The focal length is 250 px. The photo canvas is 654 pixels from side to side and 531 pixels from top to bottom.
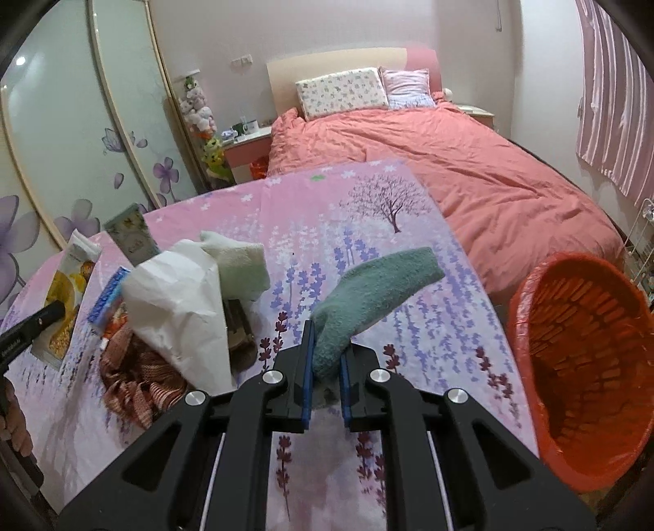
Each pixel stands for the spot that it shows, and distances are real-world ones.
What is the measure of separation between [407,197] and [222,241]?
0.22 meters

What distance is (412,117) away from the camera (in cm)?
142.8

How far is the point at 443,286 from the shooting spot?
197mm

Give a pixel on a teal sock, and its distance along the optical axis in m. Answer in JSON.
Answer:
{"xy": [368, 294], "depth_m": 0.113}

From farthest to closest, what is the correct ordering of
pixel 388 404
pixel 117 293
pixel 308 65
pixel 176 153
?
pixel 176 153 → pixel 308 65 → pixel 117 293 → pixel 388 404

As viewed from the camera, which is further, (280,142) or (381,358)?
(280,142)

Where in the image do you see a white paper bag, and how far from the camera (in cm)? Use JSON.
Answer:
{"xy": [184, 302], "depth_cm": 14.8}

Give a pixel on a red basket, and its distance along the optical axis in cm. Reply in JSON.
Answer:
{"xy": [527, 319], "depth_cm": 16.4}

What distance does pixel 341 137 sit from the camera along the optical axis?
127.7cm

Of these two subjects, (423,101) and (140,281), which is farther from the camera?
(423,101)

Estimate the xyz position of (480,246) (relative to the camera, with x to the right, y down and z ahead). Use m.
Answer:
(0.380, -0.048, 0.543)

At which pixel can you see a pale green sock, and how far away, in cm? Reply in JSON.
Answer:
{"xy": [237, 266], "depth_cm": 17.7}

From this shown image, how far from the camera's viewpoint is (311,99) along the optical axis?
1.58 m

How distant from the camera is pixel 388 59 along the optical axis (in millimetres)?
1510

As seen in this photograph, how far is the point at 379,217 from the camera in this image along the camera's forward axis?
0.908 feet

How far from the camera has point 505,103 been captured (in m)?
1.77

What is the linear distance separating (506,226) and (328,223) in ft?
1.91

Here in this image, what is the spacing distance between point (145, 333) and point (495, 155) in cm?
135.1

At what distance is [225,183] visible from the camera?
206.1cm

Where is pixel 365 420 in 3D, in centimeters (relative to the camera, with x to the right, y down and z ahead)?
(1.1, 4.5, 6.3)

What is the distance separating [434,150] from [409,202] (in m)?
0.95
